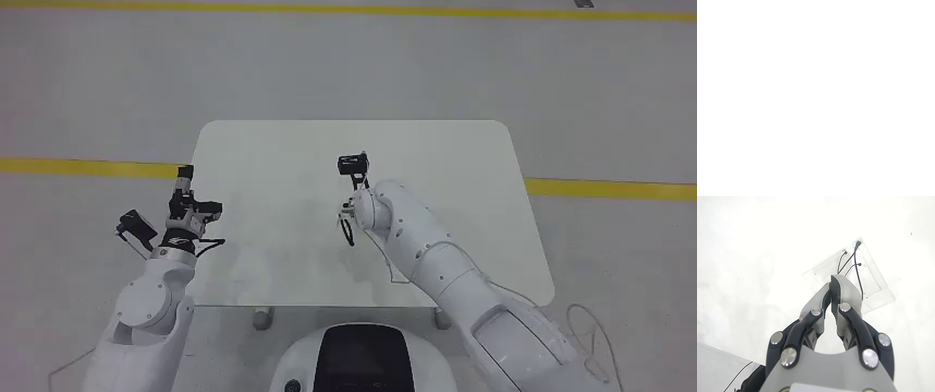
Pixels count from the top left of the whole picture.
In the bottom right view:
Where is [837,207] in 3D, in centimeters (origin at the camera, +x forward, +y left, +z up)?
(14.5, -3.3, 13.3)

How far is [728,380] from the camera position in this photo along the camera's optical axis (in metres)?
1.544

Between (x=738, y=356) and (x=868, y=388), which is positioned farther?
(x=738, y=356)

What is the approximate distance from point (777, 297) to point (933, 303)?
26.9 cm

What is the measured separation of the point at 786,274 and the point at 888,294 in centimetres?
18.3

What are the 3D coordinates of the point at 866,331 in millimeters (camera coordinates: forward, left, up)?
(69, -33, -24)

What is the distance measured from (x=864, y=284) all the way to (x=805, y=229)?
13.4cm

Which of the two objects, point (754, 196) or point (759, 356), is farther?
point (759, 356)

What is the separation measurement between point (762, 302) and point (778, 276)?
0.228 feet

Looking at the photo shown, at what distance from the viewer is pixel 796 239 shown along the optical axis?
17.9 cm

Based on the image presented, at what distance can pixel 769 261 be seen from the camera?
0.206 m

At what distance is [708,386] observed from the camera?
5.489 ft

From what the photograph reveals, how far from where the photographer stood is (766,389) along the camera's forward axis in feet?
0.188

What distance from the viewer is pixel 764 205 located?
177mm

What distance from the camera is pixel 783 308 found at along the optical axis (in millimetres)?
230

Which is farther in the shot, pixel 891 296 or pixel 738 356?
pixel 738 356

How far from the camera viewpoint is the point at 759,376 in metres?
0.753
